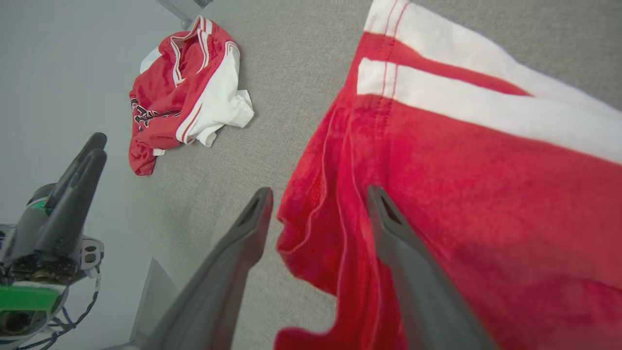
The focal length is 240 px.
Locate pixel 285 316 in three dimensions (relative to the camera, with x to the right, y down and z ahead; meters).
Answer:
(-0.020, 0.115, 0.191)

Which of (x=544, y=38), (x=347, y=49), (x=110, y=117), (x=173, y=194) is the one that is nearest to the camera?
(x=544, y=38)

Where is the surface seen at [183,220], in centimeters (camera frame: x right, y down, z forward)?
(-15.8, 5.8, 29.6)

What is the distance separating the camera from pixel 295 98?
23.7 centimetres

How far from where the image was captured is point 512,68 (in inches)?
5.71

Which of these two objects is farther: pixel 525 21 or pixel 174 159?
pixel 174 159

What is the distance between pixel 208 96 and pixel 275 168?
13.5 cm

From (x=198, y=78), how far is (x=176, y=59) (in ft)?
0.386

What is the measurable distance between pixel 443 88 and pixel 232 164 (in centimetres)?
21.1

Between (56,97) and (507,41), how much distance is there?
2.935 feet

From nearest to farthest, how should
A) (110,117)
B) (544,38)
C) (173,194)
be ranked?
(544,38) → (173,194) → (110,117)

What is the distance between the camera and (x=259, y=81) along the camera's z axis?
27.5cm

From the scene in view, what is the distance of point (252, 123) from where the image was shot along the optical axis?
0.261 metres

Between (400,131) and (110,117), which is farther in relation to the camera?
(110,117)

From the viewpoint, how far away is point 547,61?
0.448 feet

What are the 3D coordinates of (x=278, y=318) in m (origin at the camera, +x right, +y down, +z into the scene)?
(-0.026, 0.119, 0.195)

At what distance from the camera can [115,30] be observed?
649 mm

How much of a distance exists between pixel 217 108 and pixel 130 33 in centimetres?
66.9

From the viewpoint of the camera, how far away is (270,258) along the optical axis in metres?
0.210

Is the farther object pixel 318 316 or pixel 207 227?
pixel 207 227

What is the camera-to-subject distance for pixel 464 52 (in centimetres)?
16.7

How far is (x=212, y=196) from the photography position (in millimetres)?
272

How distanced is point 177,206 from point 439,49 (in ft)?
1.084
